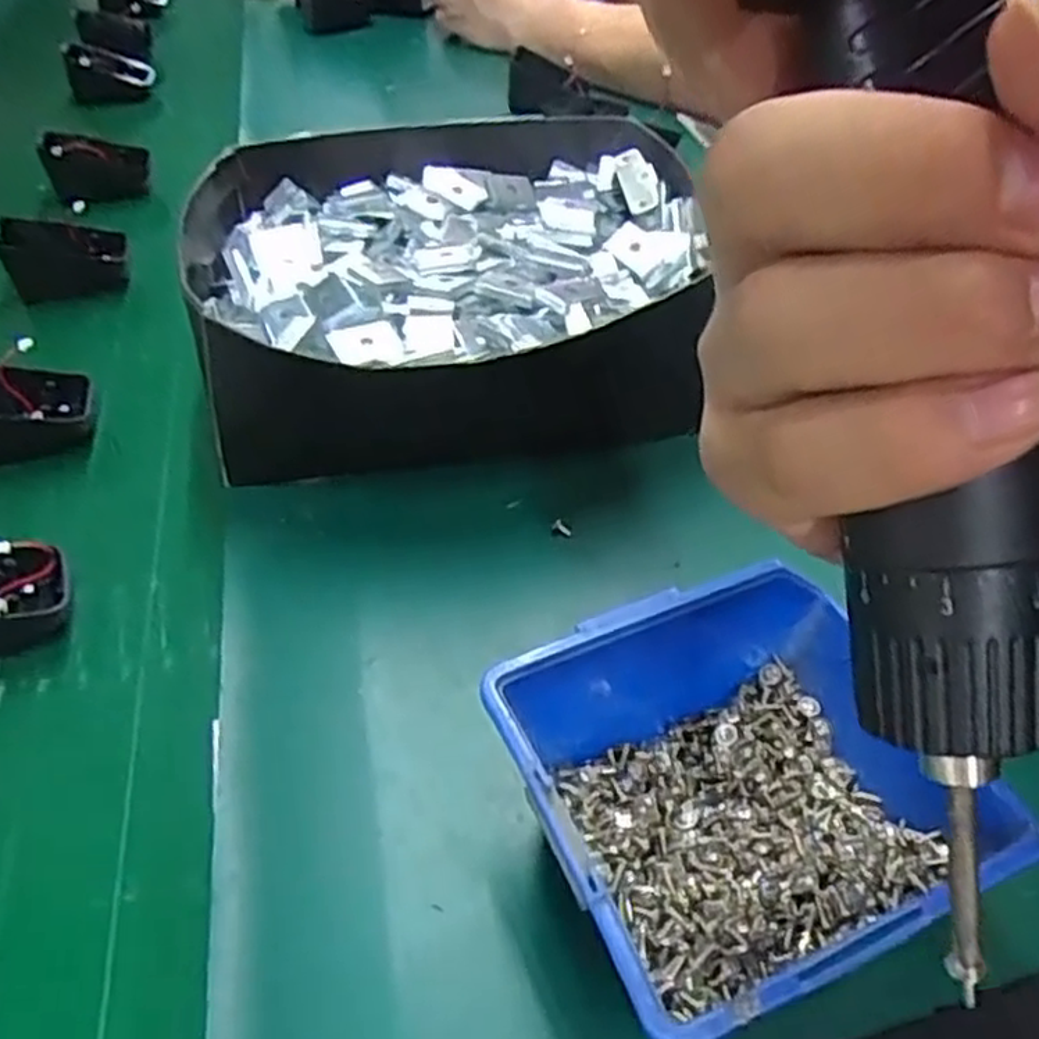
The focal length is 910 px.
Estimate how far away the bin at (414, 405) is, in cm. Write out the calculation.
Edge pixels: (192, 334), (711, 280)
Physical size ≈ 26.3 cm
Size in pixels = √((711 − 192)² + (334 − 280)²) = 522 px
Distance from the camera = focal length × physical size ÷ size in pixels = 910 × 26.3 ÷ 522 = 45.8 cm
